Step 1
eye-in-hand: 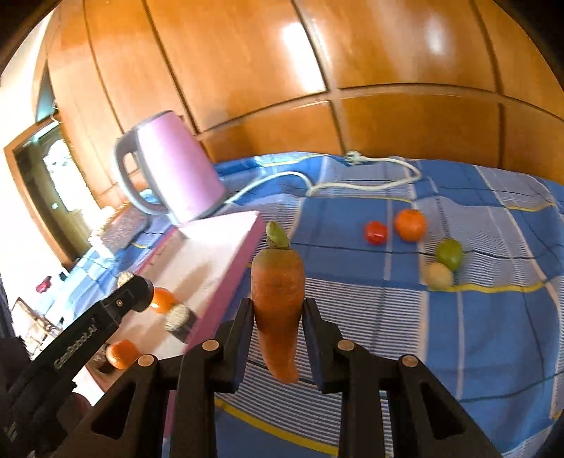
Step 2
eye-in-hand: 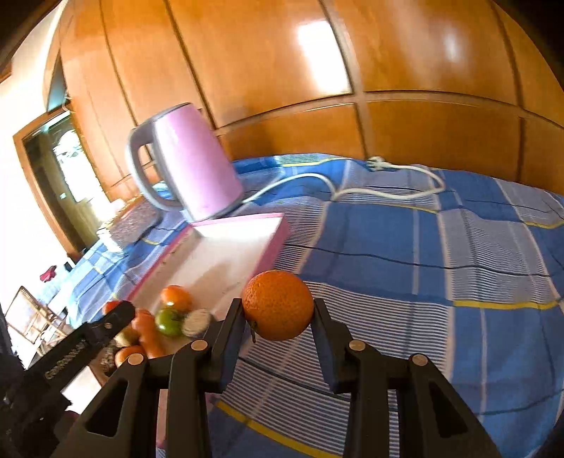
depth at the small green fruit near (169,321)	20 cm
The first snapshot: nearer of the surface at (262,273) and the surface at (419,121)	The surface at (262,273)
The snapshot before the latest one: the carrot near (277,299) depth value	11 cm
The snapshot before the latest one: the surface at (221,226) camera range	34 cm
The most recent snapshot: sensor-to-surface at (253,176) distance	53 cm
